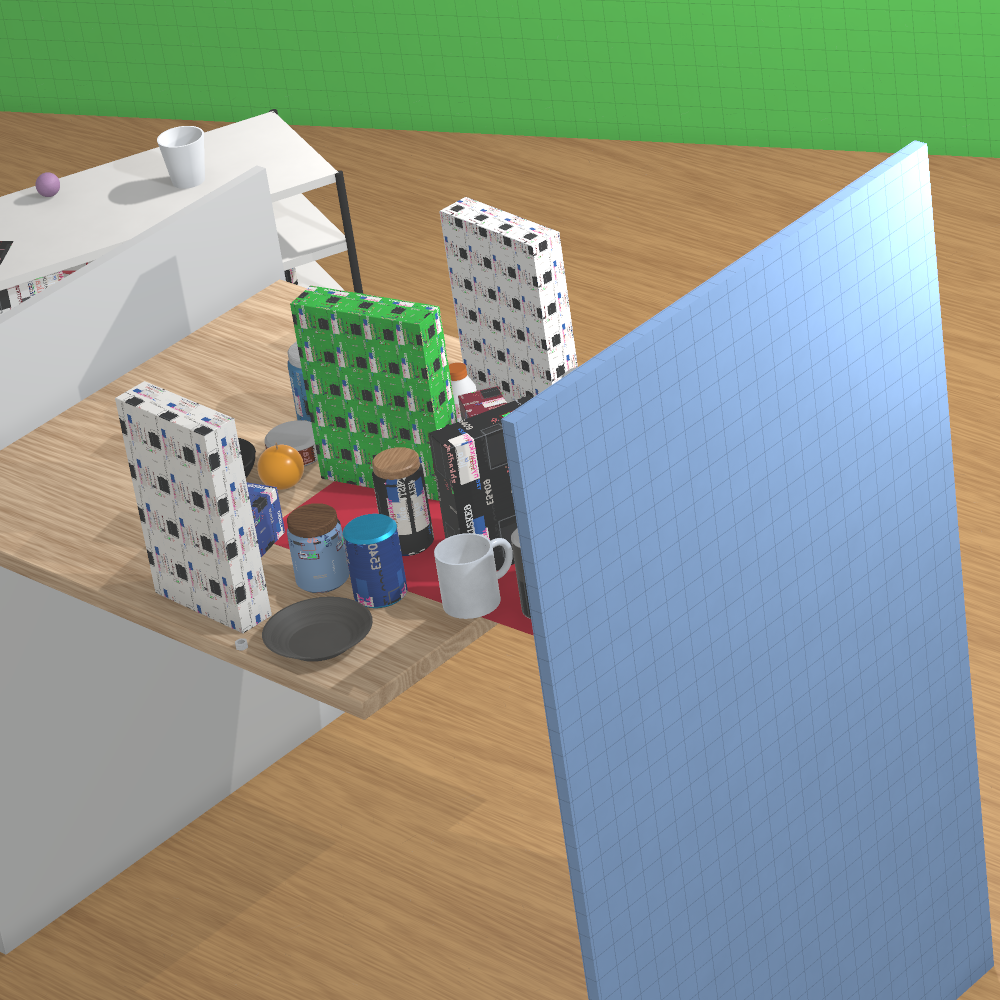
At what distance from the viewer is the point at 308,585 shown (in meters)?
5.38

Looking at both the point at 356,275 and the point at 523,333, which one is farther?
the point at 356,275

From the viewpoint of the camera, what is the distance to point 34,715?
237.89 inches

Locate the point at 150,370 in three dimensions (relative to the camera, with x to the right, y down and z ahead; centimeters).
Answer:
(-53.1, -19.7, 598.8)

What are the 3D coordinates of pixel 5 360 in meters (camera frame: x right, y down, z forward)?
(-0.728, -0.205, 5.796)

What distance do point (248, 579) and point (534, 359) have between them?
61.3cm

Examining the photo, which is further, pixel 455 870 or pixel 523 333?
pixel 455 870

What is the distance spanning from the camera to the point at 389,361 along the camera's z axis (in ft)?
17.91

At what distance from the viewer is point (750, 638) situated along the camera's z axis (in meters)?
5.11

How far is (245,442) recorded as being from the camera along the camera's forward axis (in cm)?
567.9

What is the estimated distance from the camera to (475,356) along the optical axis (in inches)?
227.08

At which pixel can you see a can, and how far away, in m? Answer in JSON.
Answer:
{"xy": [375, 560], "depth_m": 5.288}

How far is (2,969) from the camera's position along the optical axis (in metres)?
6.11

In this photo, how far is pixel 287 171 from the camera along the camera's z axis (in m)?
6.81

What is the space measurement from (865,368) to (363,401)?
2.535ft

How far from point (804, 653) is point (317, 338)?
83.9 centimetres

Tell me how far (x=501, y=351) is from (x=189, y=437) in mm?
679

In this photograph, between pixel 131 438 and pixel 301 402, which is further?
pixel 301 402
